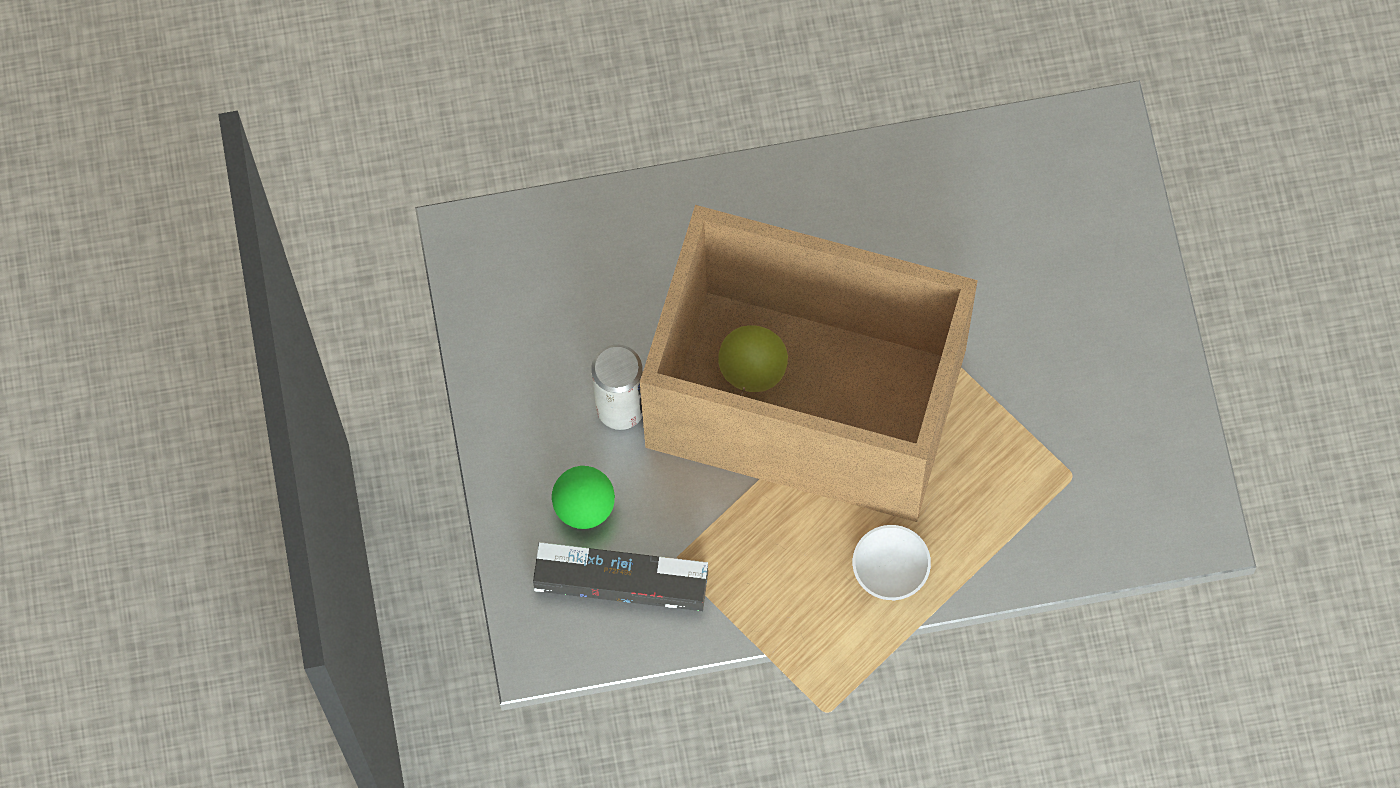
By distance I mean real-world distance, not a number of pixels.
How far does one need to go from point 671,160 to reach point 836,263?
1.14m

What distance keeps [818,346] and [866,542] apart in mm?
229

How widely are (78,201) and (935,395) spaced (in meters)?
1.60

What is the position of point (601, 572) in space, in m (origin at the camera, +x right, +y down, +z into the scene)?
(-0.103, 0.187, 3.932)

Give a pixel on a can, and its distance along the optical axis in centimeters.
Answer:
(617, 386), 389.7 centimeters

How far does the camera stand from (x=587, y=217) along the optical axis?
4.10 metres

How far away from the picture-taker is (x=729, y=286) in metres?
4.03

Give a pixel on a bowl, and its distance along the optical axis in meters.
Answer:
(891, 562), 3.967 meters

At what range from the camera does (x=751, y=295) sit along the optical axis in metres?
4.03

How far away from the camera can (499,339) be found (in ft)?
13.31

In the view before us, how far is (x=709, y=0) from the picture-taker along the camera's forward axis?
16.585 feet

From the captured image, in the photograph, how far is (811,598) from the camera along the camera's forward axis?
3960 mm

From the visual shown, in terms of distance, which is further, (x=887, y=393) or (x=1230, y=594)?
(x=1230, y=594)

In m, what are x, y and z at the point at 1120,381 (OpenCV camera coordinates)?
(0.451, -0.013, 4.033)

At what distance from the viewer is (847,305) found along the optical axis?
3.98 metres

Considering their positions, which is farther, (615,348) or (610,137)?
(610,137)

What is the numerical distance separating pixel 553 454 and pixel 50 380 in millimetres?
1122

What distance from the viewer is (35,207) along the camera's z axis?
4973mm
